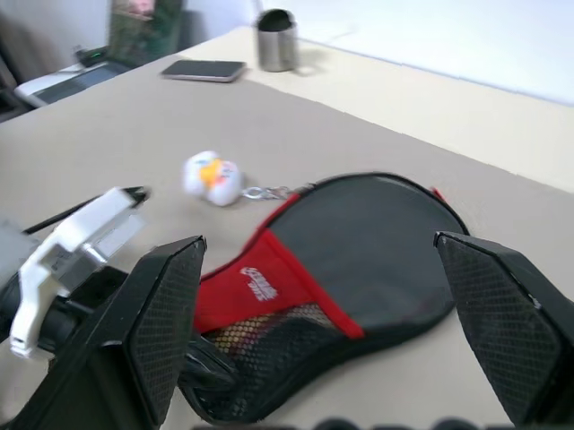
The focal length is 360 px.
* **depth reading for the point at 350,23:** 64 centimeters
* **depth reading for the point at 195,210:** 37 centimeters
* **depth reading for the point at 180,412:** 24 centimeters
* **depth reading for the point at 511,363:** 7 centimeters
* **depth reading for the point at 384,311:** 28 centimeters
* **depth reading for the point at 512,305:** 7 centimeters
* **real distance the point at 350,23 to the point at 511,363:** 69 centimeters
